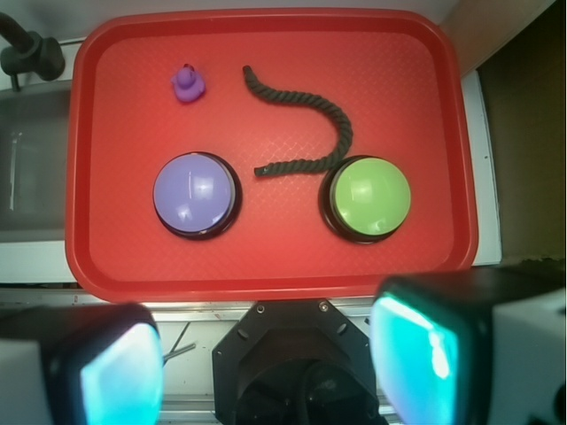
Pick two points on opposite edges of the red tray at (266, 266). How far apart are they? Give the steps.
Physical span ≈ 40.5 cm
Edge pixels: (68, 161), (468, 147)
Span in pixels = √((468 - 68)² + (161 - 147)²) = 400 px
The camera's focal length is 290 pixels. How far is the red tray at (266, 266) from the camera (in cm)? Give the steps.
Depth = focal length · physical span / span in pixels = 290 · 40.5 / 400 = 29.4 cm
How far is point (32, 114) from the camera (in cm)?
30.3
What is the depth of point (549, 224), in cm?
24.4
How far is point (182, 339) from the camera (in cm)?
28.8
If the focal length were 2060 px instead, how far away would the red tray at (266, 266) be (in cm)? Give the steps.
Depth = focal length · physical span / span in pixels = 2060 · 40.5 / 400 = 208.6 cm
